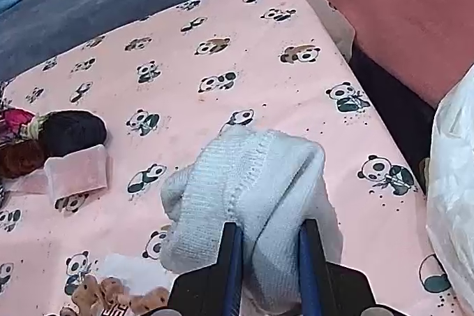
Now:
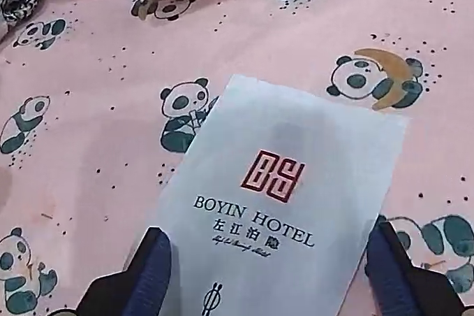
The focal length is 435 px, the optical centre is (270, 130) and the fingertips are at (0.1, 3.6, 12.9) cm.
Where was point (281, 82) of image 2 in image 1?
[123, 252]
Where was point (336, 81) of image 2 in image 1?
[148, 248]
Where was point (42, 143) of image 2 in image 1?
[10, 291]
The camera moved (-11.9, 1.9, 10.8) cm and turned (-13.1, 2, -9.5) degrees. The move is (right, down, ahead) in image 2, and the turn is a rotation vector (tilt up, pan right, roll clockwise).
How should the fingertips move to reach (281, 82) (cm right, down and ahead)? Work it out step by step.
Match in image 1: (123, 252)
Lens distortion: too large to triangulate
Depth ≈ 16.6 cm
Right of the camera = (x − centre x) × depth ÷ focal length = (281 − 270) × 16.6 ÷ 435 = 0.4 cm
Down from the camera = (y − centre y) × depth ÷ focal length = (82 − 130) × 16.6 ÷ 435 = -1.8 cm
Offset = (right, down, depth) − fingertips = (0.4, -1.8, 16.6) − (0.1, 3.6, 12.9) = (0.3, -5.4, 3.7) cm
Between the fingers? no
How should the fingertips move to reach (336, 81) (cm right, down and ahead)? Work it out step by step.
Match in image 1: (148, 248)
Lens distortion: small
Corrected for the turn = (148, 248) rotated by (13.1, -2, 9.5) degrees = (126, 125)
Parallax in x = 126 − 336 = -210 px
Pixels from centre = 126 − 270 = -144 px
Depth = (focal length × move right − pixels from centre × move ahead) ÷ parallax = (435 × (-11.9) − (-144) × 10.8) ÷ (-210) = (-5176.5 − (-1555.2)) ÷ (-210) = -3621.3 ÷ (-210) = 17.2 cm
Right of the camera = (x − centre x) × depth ÷ focal length = (336 − 270) × 17.2 ÷ 435 = 2.6 cm
Down from the camera = (y − centre y) × depth ÷ focal length = (81 − 130) × 17.2 ÷ 435 = -1.9 cm
Offset = (right, down, depth) − fingertips = (2.6, -1.9, 17.2) − (0.1, 3.6, 12.9) = (2.5, -5.5, 4.3) cm
Between the fingers? no
